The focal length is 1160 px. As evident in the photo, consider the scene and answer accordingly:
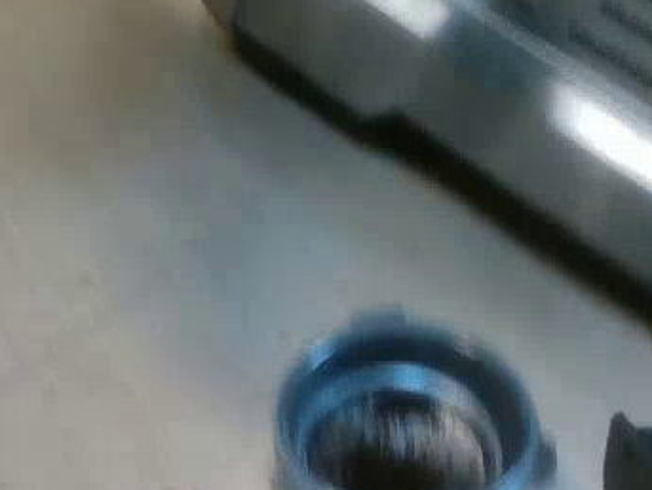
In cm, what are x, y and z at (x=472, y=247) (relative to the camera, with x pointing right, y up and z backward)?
(4.3, -0.1, -34.3)

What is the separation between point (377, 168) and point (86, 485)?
13.7 cm

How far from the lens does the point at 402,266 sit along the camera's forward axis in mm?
336

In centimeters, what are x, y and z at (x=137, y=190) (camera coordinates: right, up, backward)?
(-5.6, 1.6, -34.4)

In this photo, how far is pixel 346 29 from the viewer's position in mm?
342

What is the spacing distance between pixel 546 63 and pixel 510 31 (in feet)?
0.048

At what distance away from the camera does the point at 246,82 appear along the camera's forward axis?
1.241ft

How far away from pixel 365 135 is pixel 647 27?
89 mm

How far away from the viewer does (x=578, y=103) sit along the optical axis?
0.310m

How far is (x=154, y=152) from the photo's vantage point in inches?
13.95

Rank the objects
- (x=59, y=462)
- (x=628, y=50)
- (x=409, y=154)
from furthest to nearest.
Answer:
(x=409, y=154), (x=628, y=50), (x=59, y=462)

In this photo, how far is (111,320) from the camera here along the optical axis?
1.026 feet

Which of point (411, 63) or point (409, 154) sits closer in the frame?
point (411, 63)

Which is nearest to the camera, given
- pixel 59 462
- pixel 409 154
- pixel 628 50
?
pixel 59 462

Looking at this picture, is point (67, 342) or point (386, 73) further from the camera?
point (386, 73)

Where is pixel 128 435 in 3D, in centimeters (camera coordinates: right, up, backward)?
(-5.0, -4.8, -29.1)

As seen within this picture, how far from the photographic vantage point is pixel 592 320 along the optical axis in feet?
1.085

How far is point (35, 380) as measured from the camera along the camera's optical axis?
0.298 m

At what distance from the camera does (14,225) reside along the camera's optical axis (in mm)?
330

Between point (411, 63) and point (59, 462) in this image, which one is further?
point (411, 63)

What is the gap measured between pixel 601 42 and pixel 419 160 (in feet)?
0.223

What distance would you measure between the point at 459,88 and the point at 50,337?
131mm

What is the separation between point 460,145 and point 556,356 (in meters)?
0.065
